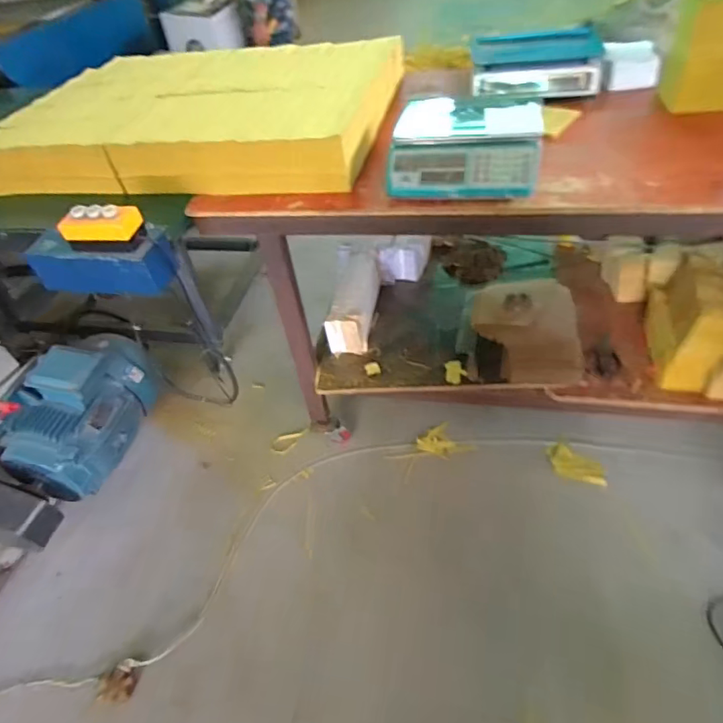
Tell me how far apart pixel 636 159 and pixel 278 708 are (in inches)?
59.63

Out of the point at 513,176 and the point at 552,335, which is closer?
the point at 513,176

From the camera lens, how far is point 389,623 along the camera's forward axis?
51.57 inches

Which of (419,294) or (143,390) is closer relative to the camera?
(143,390)

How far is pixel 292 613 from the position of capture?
1299mm

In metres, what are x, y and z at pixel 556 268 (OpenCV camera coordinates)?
(0.651, -0.312, 1.692)

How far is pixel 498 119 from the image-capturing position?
101.1cm

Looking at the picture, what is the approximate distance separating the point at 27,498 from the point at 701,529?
185.8cm

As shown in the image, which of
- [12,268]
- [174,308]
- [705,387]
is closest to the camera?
[705,387]

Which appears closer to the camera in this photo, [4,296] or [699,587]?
[699,587]

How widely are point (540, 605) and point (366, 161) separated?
47.41 inches

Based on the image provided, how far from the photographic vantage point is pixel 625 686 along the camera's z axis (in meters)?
1.157

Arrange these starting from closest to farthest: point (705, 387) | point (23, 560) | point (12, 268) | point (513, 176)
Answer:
point (513, 176)
point (705, 387)
point (23, 560)
point (12, 268)

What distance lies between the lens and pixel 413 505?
1494mm

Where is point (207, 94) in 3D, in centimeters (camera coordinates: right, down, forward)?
(-42.1, -72.7, 133.6)

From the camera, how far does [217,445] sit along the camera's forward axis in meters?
1.736

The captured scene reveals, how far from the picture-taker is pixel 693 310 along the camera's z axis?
1179 mm

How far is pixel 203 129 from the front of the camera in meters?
1.205

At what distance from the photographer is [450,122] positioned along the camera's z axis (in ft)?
3.429

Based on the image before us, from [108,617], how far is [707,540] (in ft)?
5.252

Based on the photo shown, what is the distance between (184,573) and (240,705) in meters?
0.360

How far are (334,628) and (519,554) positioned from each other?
53.8 centimetres

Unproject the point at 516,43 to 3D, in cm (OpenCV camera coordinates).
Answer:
(39.2, -80.9, 127.3)
